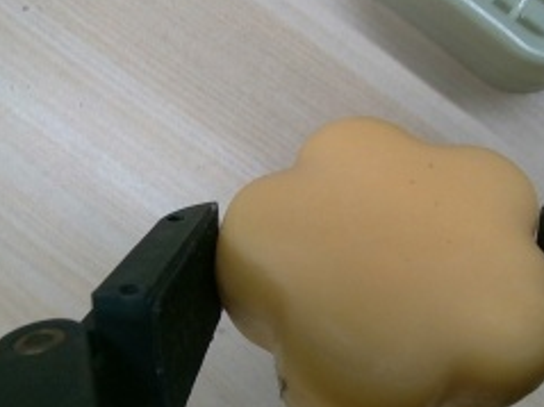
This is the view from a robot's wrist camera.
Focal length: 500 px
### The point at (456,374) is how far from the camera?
Approx. 0.068 m.

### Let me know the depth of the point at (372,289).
Approx. 0.070 m.

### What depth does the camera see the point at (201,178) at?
Approx. 0.179 m.

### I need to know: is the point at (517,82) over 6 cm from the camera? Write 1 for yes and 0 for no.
1

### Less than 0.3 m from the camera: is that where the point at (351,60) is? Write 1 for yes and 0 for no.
1

